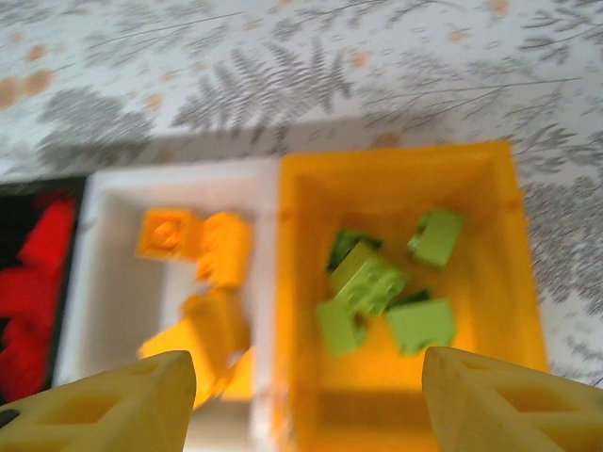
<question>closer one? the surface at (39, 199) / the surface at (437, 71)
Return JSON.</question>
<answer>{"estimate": "surface at (39, 199)"}</answer>
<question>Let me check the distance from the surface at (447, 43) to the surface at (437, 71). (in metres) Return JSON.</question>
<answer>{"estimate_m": 0.026}</answer>
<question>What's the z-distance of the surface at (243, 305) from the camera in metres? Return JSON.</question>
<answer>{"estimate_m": 0.259}</answer>
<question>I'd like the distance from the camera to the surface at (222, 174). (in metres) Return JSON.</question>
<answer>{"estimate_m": 0.209}</answer>
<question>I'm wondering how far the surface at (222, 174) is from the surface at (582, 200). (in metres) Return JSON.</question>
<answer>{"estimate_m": 0.233}</answer>
